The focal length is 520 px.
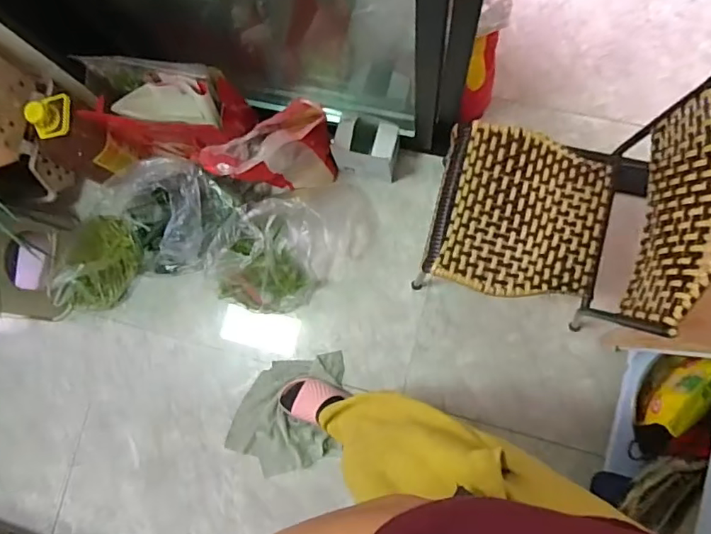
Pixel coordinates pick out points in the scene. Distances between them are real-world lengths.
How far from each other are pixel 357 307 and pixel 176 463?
0.617 m

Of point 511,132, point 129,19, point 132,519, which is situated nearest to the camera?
point 511,132

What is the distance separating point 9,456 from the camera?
4.358 ft

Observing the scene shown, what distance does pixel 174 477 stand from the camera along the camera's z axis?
1.317 meters

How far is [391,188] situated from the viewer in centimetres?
131.9

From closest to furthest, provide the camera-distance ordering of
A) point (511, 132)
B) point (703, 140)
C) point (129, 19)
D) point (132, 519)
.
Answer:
point (703, 140) → point (511, 132) → point (129, 19) → point (132, 519)

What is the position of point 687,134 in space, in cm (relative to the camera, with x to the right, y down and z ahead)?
(49.2, -19.6, 78.9)

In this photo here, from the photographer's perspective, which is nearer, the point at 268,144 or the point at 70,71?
the point at 268,144

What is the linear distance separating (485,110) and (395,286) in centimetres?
51.3

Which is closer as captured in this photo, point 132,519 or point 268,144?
point 268,144

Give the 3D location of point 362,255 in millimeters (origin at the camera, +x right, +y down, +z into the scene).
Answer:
(17, -28, 1329)

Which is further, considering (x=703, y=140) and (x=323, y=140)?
(x=323, y=140)

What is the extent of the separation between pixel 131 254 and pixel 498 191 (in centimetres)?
93.9

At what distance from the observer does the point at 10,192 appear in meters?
1.208

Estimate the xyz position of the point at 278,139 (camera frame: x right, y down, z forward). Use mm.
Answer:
(-157, -257, 1054)

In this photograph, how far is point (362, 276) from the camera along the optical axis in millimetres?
1328

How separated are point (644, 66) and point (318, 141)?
0.839 metres

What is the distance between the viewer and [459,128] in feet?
3.402

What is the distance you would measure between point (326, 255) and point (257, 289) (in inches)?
7.59

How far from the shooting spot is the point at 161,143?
1378 mm

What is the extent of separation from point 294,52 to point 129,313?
79.1 cm

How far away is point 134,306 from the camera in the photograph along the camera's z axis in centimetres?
136.2

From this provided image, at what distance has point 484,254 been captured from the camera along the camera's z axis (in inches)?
39.00
